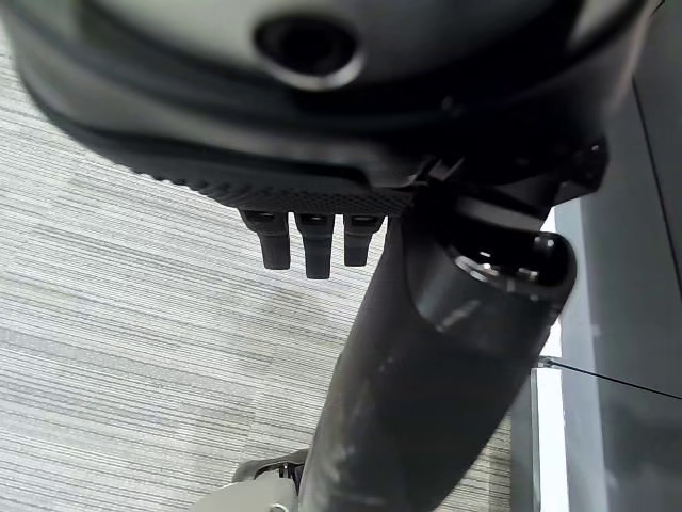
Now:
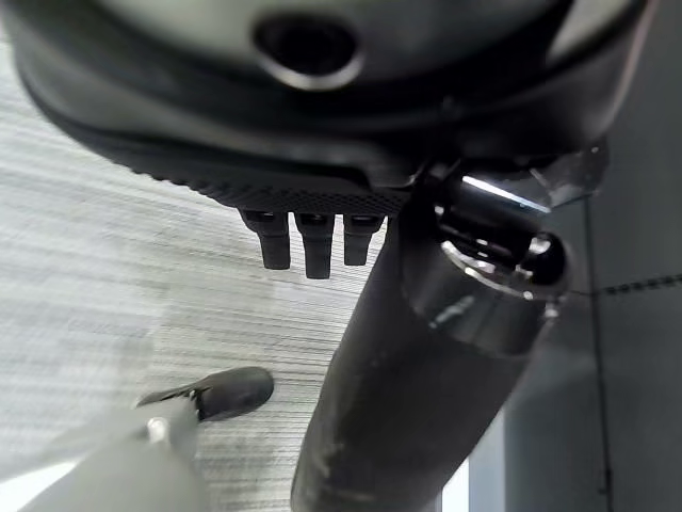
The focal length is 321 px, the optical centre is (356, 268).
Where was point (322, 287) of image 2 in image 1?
hidden
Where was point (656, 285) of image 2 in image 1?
out of view
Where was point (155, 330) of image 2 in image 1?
[253, 394]
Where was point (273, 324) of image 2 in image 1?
hidden
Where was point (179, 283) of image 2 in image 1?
[279, 350]
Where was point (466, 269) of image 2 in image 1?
moved
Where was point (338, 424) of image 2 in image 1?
on the gripper
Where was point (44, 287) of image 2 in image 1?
[171, 345]
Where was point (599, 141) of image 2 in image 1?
on the gripper
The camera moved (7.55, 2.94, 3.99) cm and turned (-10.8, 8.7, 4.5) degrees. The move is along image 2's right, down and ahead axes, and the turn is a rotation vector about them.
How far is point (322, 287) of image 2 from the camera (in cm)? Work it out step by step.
Same point in image 1: hidden, so can't triangulate
Estimated depth ≈ 62.9 cm
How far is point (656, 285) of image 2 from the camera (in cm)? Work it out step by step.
Same point in image 1: out of view, so can't triangulate
Estimated depth ≈ 55.4 cm
